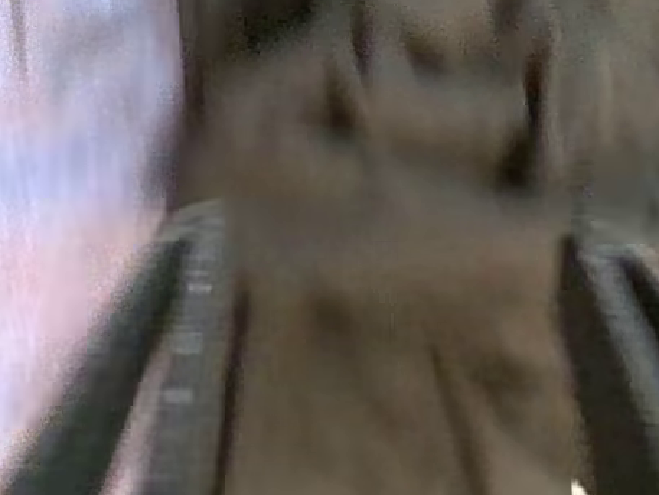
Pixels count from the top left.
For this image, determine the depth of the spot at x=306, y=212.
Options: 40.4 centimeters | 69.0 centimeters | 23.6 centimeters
23.6 centimeters
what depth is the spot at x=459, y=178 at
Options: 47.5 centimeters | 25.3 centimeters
25.3 centimeters
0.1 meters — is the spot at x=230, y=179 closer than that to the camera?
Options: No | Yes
No
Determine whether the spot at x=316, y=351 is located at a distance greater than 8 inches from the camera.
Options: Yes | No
Yes
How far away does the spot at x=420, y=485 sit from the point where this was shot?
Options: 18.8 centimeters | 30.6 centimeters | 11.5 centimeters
30.6 centimeters
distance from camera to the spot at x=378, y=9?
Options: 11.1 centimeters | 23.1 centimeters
23.1 centimeters
